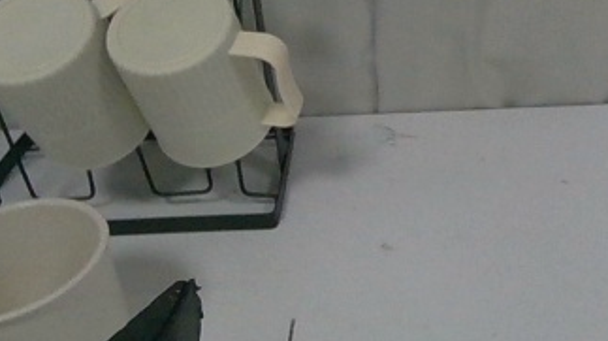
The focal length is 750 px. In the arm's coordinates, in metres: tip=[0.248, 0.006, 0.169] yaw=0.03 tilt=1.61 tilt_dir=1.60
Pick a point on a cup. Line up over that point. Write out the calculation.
Cup: at (181, 51)
Going straight down, the gripper lands: below the picture
Offset right in the picture ≈ -0.145 m
Offset up in the picture ≈ 0.317 m
Picture right, in the arm's axes = (cos(yaw), sin(yaw)) = (cos(0.03), sin(0.03)) = (1.000, 0.030)
Picture up, in the arm's axes = (-sin(yaw), cos(yaw)) = (-0.030, 1.000)
Move = offset right × picture right + offset up × picture up = -0.145 × (1.000, 0.030) + 0.317 × (-0.030, 1.000) = (-0.155, 0.313) m
Goal = tip + move = (0.248, 0.006) + (-0.155, 0.313) = (0.093, 0.319) m
Distance to move = √((-0.155)² + 0.313²) = 0.349 m
Already lined up (within 0.02 m)? 0.349 ≥ 0.02, so no
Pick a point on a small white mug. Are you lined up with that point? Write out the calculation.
Small white mug: at (34, 46)
Going straight down, the gripper lands: below the picture
Offset right in the picture ≈ -0.231 m
Offset up in the picture ≈ 0.320 m
Picture right, in the arm's axes = (cos(yaw), sin(yaw)) = (cos(0.03), sin(0.03)) = (1.000, 0.030)
Picture up, in the arm's axes = (-sin(yaw), cos(yaw)) = (-0.030, 1.000)
Move = offset right × picture right + offset up × picture up = -0.231 × (1.000, 0.030) + 0.320 × (-0.030, 1.000) = (-0.241, 0.313) m
Goal = tip + move = (0.248, 0.006) + (-0.241, 0.313) = (0.007, 0.319) m
Distance to move = √((-0.241)² + 0.313²) = 0.395 m
Lined up (within 0.02 m)? 0.395 ≥ 0.02, so no
